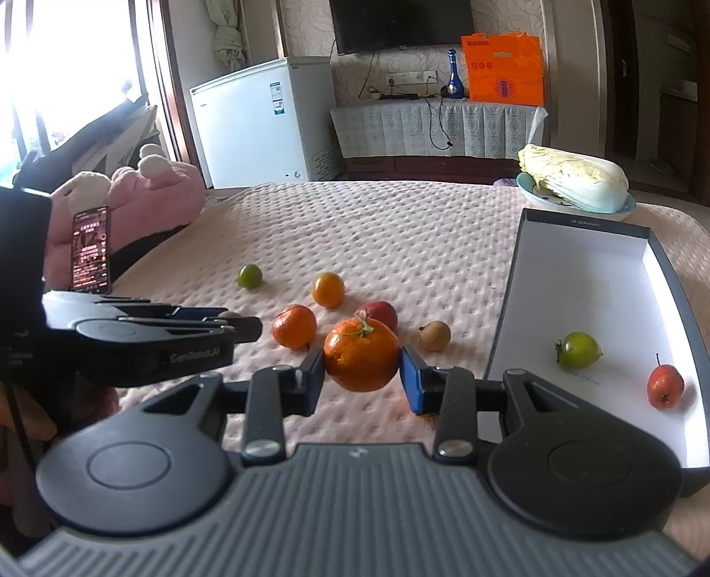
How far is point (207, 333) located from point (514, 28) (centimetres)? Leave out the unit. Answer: 226.4
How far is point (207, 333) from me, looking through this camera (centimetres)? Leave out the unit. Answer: 15.4
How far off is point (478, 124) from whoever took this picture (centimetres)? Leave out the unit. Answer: 155.1
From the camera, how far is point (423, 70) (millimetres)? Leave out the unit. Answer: 1845
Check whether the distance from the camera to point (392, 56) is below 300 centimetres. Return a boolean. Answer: true
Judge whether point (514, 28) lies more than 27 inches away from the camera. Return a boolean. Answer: true
